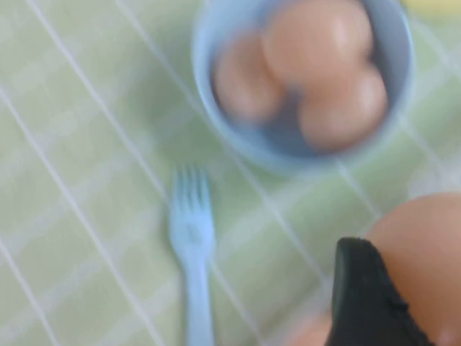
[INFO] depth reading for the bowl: 302 mm
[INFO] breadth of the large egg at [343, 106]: 51 mm
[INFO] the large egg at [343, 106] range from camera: 277 mm
